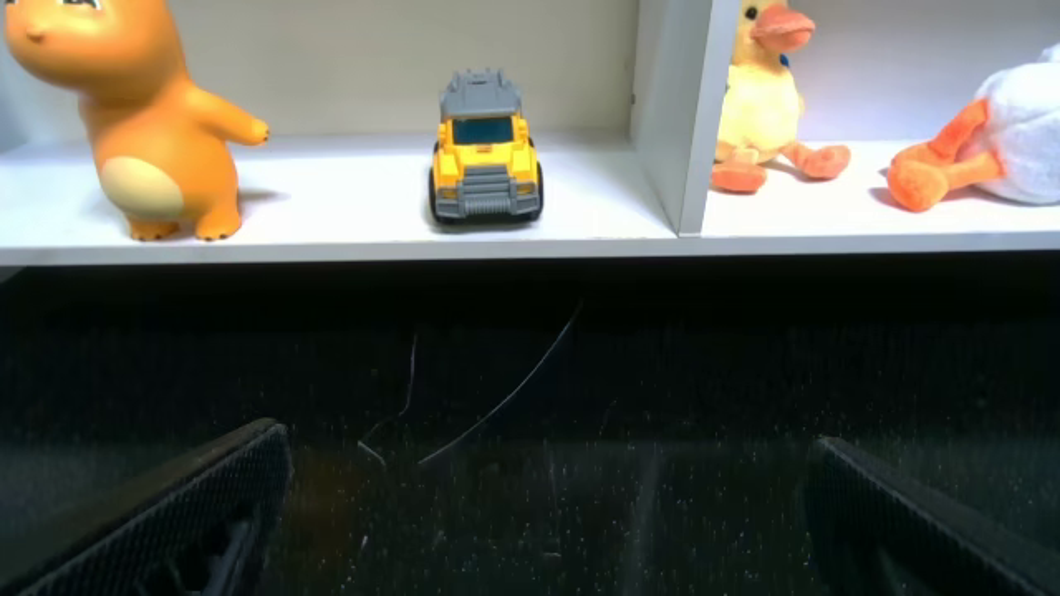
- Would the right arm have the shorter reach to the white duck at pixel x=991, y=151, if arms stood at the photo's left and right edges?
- Yes.
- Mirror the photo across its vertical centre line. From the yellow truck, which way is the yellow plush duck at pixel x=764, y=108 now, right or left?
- Left.
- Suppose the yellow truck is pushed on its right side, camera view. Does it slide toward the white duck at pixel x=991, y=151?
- No.
